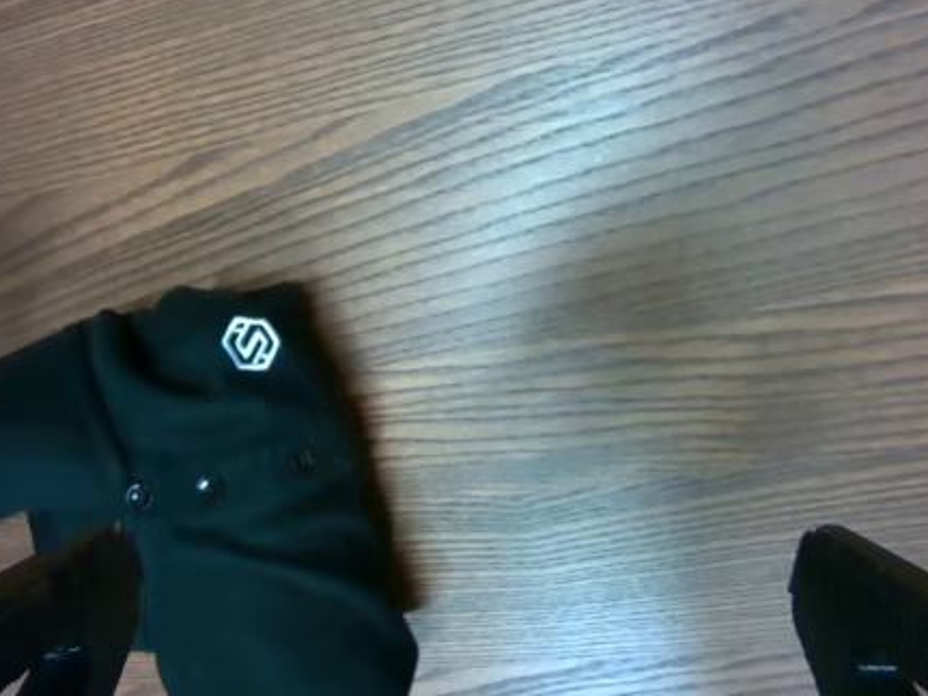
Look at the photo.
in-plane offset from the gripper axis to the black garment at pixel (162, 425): 13.2 cm to the left, 10.1 cm down
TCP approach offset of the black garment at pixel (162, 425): 17.9 cm
